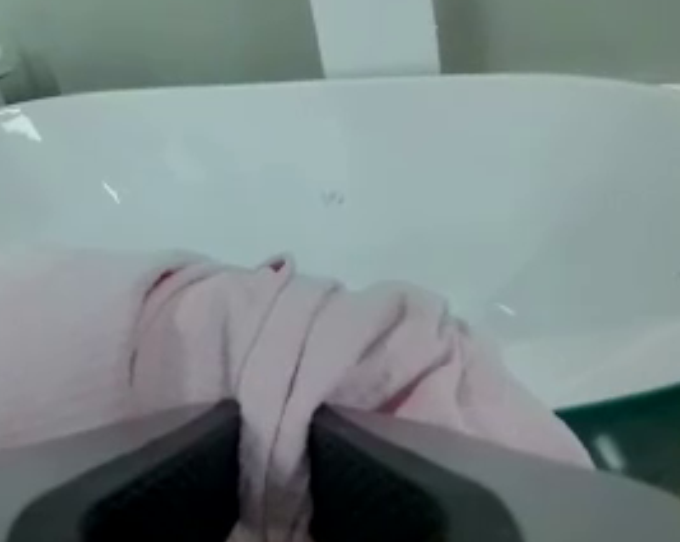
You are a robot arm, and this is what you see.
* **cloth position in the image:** [266, 533]
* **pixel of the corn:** Not visible
